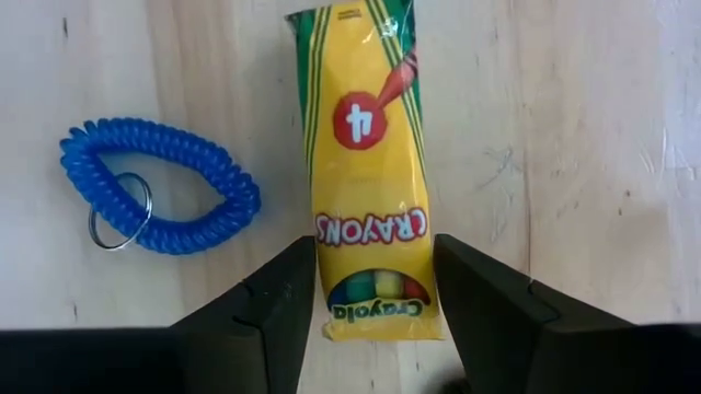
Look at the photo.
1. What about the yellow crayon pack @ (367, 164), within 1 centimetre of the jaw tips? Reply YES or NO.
NO
